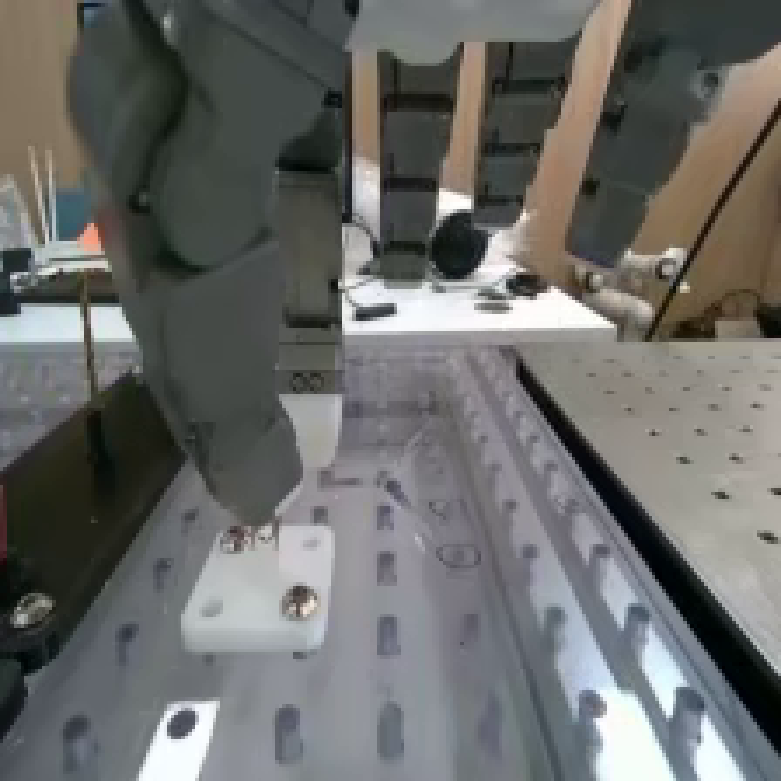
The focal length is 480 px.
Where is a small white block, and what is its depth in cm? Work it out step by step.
Location: (235, 604)
Edges: (193, 590), (329, 590)
Size in the image = 329 - 193 = 136 px
True size ≈ 4.0 cm
Depth = focal length * true size / size in the image = 480 * 4.0 / 136 = 14.1 cm
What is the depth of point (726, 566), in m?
0.160
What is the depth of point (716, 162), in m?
2.553
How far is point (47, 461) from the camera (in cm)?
20.2
